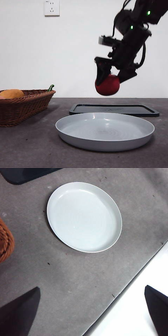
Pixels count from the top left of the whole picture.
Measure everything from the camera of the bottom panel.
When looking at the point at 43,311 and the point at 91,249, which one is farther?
the point at 91,249

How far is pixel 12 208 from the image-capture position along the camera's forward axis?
351 millimetres

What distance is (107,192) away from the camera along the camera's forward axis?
44.5 centimetres

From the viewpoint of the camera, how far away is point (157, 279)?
0.41 metres

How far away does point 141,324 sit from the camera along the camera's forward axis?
1.162 feet

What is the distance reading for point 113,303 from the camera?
0.35 meters

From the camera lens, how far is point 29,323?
0.11 m

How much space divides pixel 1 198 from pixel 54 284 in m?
0.21

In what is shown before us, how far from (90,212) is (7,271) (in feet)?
0.76

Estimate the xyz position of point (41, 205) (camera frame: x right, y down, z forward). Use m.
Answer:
(-0.097, -0.107, 0.374)

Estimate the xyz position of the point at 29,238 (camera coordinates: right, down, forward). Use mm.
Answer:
(-114, -28, 342)

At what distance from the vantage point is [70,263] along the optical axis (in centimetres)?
35.2

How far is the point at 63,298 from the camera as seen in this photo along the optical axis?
0.33m

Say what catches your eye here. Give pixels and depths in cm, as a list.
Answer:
- plate [84,217]: 39.5 cm

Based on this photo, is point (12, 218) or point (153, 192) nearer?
point (12, 218)

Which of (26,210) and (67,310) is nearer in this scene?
(67,310)

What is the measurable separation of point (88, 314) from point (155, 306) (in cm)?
25.0

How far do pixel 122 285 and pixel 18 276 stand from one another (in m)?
0.23
